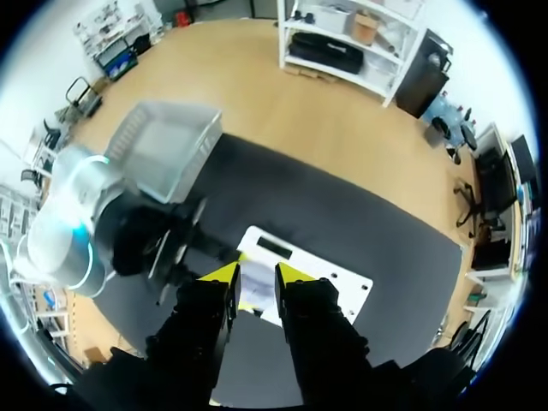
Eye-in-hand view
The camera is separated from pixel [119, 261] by 10 cm.
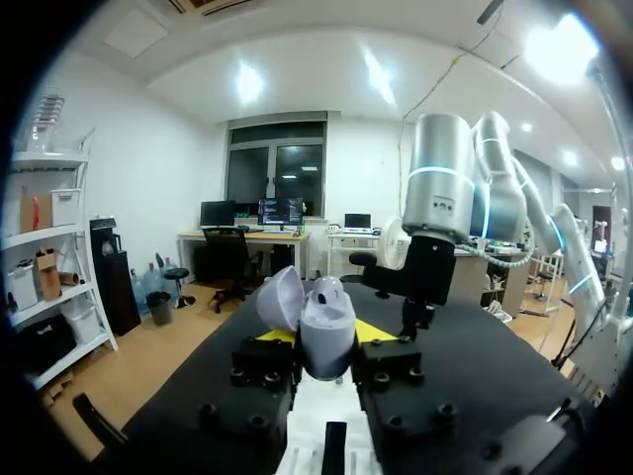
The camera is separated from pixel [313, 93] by 213 cm.
